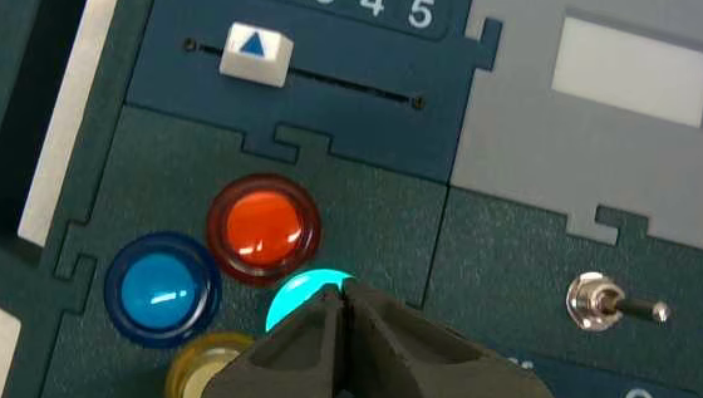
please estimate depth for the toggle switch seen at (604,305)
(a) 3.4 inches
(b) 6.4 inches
b
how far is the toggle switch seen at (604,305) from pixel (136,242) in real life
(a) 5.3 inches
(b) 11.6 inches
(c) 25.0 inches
a
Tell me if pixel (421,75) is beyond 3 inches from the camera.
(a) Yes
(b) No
a
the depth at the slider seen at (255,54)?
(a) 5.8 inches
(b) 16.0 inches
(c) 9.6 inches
a
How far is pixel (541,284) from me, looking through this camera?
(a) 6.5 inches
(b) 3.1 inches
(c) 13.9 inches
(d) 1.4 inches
a
